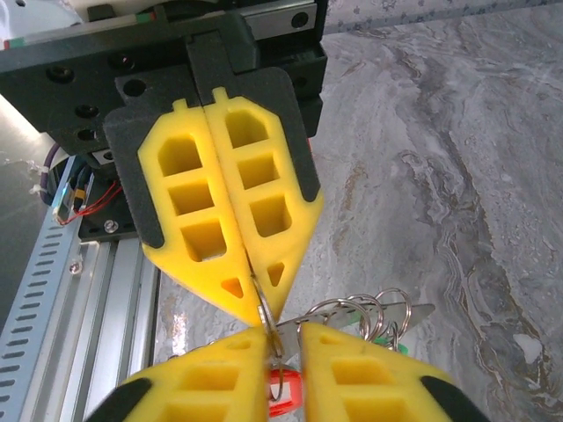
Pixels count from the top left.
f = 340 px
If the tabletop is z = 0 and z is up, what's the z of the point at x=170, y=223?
8.4 inches
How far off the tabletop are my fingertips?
7.4 inches
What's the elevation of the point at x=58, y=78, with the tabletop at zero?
9.2 inches
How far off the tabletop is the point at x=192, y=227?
8.3 inches
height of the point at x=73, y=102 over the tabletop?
8.9 inches
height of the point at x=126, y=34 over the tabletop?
9.5 inches
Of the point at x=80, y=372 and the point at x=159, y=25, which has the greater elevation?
the point at x=159, y=25
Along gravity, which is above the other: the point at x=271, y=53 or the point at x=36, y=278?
the point at x=271, y=53
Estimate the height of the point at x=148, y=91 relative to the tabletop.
9.1 inches
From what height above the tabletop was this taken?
11.2 inches
